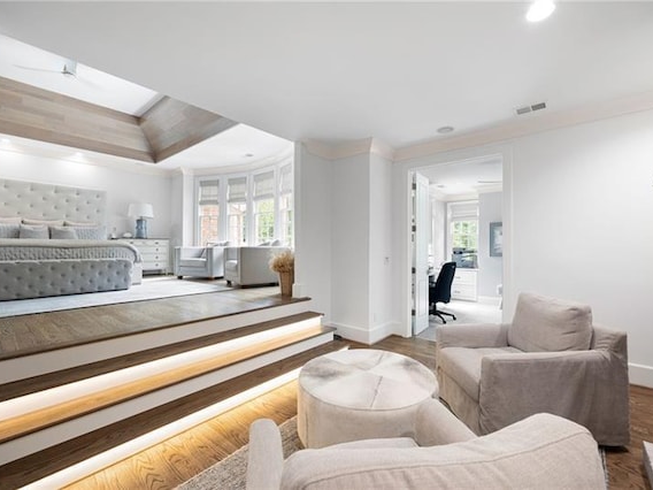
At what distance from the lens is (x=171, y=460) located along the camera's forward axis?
1.75 metres

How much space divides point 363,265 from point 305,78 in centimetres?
216

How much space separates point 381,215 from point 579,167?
2084mm

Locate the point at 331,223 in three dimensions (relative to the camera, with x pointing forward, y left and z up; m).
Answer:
(4.06, -0.08, 0.29)

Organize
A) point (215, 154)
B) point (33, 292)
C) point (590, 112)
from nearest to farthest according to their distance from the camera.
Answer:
point (590, 112) → point (33, 292) → point (215, 154)

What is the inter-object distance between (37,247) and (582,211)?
6162 millimetres

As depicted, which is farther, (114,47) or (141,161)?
(141,161)

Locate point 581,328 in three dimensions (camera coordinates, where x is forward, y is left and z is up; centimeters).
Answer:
(180, -160, -52)

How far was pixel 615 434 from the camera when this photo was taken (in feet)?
5.60

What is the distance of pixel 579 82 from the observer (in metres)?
2.34

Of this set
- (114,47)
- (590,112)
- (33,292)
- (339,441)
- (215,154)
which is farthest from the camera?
(215,154)

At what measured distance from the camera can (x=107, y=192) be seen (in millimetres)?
6612

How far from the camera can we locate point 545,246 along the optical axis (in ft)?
9.73

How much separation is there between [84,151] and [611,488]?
8018 mm

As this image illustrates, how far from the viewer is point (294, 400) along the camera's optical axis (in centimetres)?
241

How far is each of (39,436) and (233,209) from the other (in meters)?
5.82

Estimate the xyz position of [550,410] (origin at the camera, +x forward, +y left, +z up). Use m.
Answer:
(1.68, -1.30, -0.96)

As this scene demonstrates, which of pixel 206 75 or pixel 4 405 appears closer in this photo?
pixel 4 405

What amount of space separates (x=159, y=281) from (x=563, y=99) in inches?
263

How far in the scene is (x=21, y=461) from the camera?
1.54m

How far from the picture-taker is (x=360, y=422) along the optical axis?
1442 mm

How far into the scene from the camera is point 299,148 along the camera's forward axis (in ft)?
12.4
